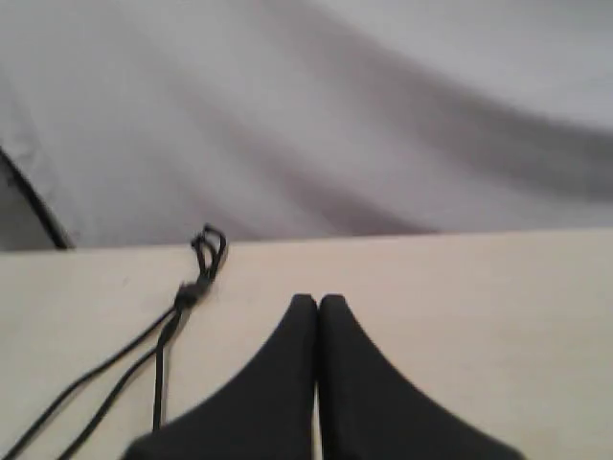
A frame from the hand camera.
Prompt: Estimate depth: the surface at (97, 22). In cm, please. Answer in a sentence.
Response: The surface at (97, 22) lies at roughly 86.1 cm from the camera.

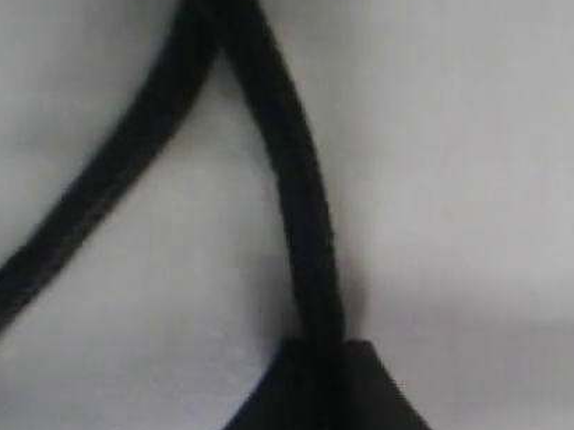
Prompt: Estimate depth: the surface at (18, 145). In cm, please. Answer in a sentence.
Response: The surface at (18, 145) lies at roughly 8.7 cm from the camera.

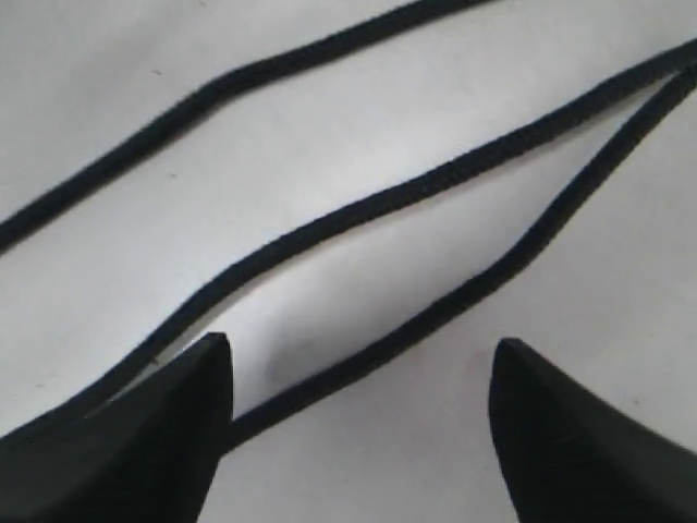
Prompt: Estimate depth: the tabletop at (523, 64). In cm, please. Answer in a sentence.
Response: The tabletop at (523, 64) lies at roughly 16.3 cm from the camera.

